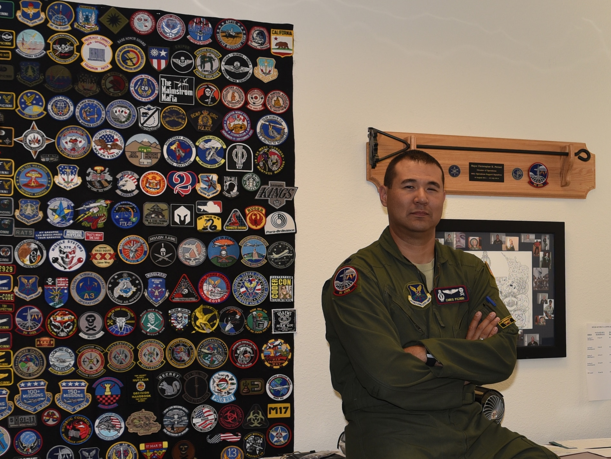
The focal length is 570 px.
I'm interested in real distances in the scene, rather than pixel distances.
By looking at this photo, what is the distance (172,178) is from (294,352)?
0.90 metres

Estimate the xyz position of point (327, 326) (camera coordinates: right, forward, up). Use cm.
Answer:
(8, 201, -34)

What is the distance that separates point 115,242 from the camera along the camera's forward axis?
2.29 metres

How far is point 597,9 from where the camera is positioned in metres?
2.83

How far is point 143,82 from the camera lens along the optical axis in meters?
2.36

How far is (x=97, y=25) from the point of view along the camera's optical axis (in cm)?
232

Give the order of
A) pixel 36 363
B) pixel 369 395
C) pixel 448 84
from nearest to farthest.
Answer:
pixel 369 395 → pixel 36 363 → pixel 448 84

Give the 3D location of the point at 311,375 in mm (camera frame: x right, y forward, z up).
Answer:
(26, 2443, -631)

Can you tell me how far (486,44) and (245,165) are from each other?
131 centimetres

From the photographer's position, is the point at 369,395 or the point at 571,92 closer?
the point at 369,395

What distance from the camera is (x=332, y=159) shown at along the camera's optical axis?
2.51 m

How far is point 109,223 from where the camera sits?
7.51 feet

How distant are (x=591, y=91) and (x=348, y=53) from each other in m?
1.26

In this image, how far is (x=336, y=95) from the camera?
2.53m

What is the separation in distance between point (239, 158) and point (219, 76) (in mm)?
365

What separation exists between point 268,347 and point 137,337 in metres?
0.53

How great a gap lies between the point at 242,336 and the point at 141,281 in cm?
47

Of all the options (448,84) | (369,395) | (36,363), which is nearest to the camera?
(369,395)

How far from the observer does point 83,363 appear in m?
2.22

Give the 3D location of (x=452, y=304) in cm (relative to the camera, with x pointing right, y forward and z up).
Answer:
(50, 194, -25)

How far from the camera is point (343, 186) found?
2.52 metres

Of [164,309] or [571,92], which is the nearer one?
[164,309]
